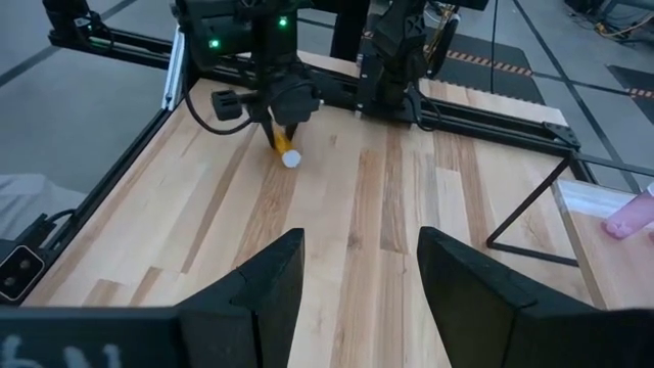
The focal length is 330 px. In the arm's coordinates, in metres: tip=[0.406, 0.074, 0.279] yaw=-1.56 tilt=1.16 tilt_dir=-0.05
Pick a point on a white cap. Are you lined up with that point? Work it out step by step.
White cap: pixel (291, 157)
Where the gripper would land if lowered vertically: below the image
Error right in the image: about -0.038 m
Error up in the image: about 0.327 m
Image right, in the arm's axes = (cos(yaw), sin(yaw)) = (cos(-1.56), sin(-1.56)) = (0.011, -1.000)
Image up, in the arm's axes = (-sin(yaw), cos(yaw)) = (1.000, 0.011)
Move = error right * image right + error up * image up = -0.038 * (0.011, -1.000) + 0.327 * (1.000, 0.011) = (0.327, 0.042) m
Goal = tip + move = (0.406, 0.074) + (0.327, 0.042) = (0.733, 0.116) m
Distance to move = sqrt(0.327^2 + 0.042^2) = 0.330 m
Lined up (within 0.02 m)? 0.330 >= 0.02, so no
